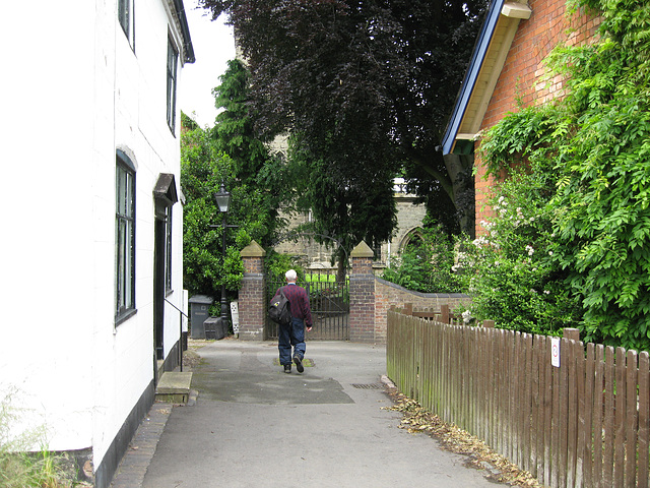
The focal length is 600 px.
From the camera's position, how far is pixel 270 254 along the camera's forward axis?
1934cm

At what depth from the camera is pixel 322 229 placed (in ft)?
77.5

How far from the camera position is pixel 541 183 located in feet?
25.0

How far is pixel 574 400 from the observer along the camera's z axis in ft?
14.8

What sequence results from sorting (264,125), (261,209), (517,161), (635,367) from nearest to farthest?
(635,367) → (517,161) → (264,125) → (261,209)

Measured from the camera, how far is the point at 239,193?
1839cm

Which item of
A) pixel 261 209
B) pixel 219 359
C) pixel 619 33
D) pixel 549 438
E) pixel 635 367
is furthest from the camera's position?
pixel 261 209

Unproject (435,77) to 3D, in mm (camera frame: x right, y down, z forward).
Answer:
(2958, -4458, 16000)

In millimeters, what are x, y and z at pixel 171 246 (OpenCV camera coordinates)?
(-2771, 46, 10734)

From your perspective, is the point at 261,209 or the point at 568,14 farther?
the point at 261,209

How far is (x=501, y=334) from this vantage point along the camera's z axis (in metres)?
5.75

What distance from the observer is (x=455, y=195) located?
54.5 feet

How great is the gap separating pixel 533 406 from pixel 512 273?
252 centimetres

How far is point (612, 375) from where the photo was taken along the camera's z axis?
13.5 feet

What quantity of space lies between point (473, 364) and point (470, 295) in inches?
119

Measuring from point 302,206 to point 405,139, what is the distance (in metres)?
6.59

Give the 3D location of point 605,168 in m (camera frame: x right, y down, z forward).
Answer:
(2.93, -0.79, 6.21)

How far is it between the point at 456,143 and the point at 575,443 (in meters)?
6.76

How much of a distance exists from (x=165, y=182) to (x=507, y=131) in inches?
192

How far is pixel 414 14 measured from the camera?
15.0 meters

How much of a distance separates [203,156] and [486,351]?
14.2 metres

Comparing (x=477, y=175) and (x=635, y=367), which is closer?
(x=635, y=367)

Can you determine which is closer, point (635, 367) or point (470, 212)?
point (635, 367)
